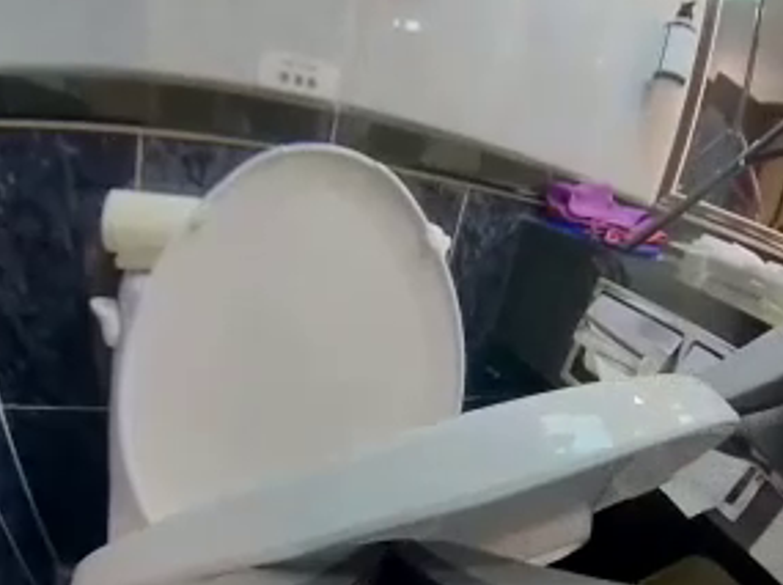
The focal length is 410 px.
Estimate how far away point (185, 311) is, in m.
0.338
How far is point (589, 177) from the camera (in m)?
0.688
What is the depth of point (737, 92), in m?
0.681
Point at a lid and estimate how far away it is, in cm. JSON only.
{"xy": [298, 325], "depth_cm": 38.7}
